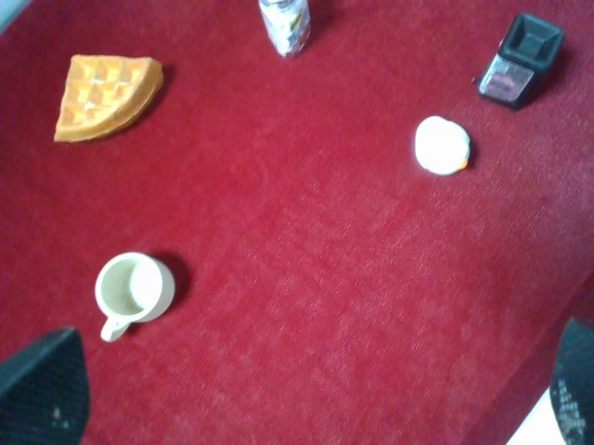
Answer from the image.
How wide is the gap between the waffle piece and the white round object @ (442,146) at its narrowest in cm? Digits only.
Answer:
23
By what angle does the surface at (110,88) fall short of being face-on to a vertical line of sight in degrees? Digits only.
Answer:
6
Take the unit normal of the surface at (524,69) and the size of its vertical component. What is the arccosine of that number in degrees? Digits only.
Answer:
87
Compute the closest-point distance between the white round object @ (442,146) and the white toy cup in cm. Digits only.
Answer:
23
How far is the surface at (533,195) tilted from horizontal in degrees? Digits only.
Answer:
0
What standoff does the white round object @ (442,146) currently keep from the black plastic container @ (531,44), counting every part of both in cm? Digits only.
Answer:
4
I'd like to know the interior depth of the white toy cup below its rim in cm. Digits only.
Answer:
3
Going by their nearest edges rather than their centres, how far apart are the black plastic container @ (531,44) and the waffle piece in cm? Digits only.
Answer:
28
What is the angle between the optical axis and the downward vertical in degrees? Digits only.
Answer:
12
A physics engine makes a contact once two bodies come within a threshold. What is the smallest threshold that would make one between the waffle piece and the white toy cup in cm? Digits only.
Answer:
11
